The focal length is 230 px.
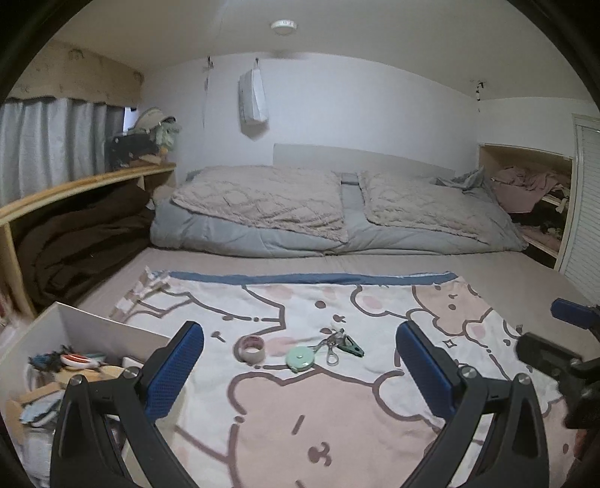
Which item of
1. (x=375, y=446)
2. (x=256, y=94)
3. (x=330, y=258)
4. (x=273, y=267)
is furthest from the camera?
(x=256, y=94)

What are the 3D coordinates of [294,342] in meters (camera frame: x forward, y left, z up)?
(0.415, 0.007, -0.158)

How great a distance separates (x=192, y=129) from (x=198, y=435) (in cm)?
131.0

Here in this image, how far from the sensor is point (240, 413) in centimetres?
26.5

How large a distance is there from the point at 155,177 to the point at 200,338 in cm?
117.3

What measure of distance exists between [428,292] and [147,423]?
0.660 m

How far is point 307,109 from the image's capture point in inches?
40.40

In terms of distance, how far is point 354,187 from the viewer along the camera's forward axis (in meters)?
1.101

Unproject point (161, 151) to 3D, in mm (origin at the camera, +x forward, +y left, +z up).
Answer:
(881, 656, 513)

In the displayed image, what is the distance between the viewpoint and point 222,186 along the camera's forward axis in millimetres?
838

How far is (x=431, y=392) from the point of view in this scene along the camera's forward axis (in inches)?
2.68

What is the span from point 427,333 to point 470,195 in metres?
1.165

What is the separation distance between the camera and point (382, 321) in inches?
18.43

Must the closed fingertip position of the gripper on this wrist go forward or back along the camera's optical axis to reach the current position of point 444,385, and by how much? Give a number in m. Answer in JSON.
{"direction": "back", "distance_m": 0.070}

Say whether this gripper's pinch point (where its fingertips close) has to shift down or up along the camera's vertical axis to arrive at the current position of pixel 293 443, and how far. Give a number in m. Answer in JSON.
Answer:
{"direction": "down", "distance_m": 0.202}

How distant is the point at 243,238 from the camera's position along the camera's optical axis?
796mm

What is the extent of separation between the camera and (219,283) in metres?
0.562

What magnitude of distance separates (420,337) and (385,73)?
56.92 inches

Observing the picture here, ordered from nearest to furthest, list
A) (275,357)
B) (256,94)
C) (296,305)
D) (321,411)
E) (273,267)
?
(321,411), (275,357), (296,305), (273,267), (256,94)

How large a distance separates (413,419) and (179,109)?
152.2 cm

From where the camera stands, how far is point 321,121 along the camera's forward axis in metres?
1.056

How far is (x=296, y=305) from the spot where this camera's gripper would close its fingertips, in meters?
0.387

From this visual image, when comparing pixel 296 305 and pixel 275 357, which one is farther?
pixel 296 305

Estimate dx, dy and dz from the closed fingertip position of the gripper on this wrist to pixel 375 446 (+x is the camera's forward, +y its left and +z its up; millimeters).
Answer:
(81, -100, -208)

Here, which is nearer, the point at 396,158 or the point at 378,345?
the point at 378,345

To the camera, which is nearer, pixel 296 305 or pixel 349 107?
pixel 296 305

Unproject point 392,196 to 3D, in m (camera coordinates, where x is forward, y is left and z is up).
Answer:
(0.928, -0.413, 0.269)
